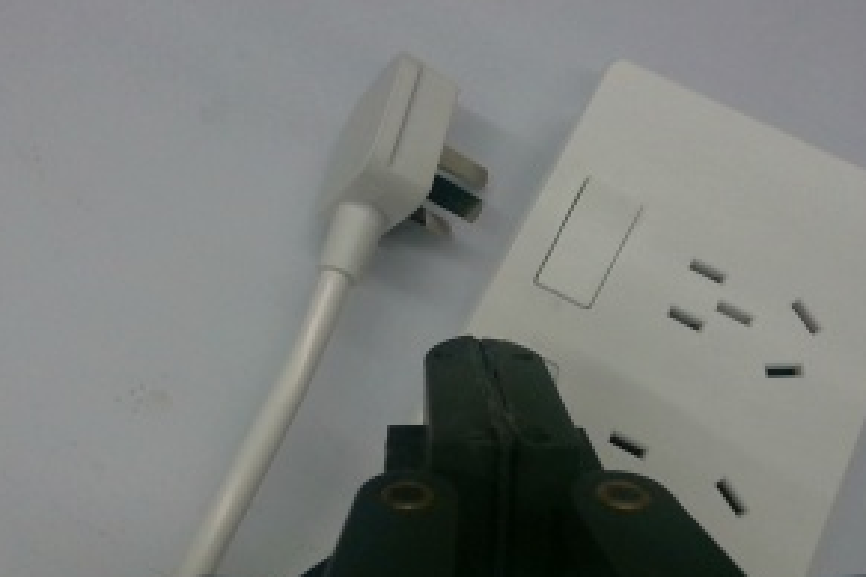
required jaw opening for the rocker switch at x=587, y=242: 0.5 inches
distance from camera to the white power strip at x=697, y=337: 5.5 inches
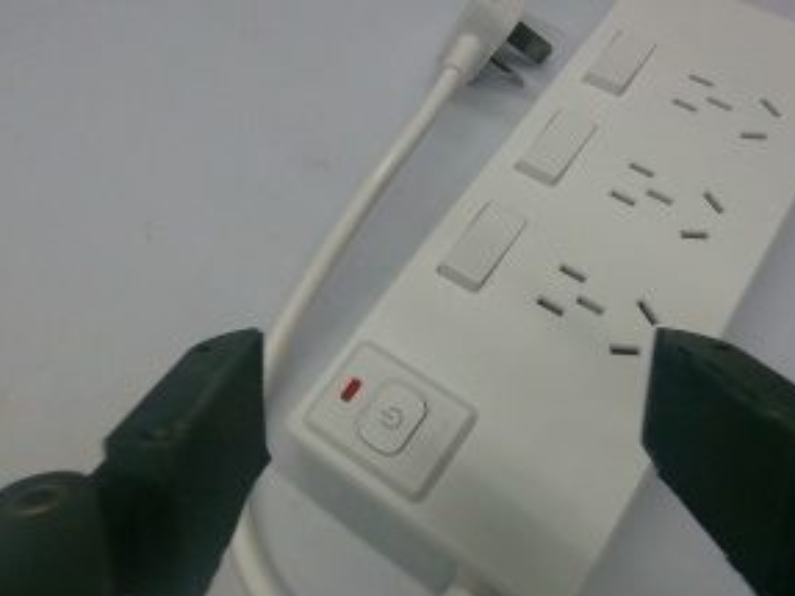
distance from camera to the red indicator at x=350, y=392: 6.3 inches
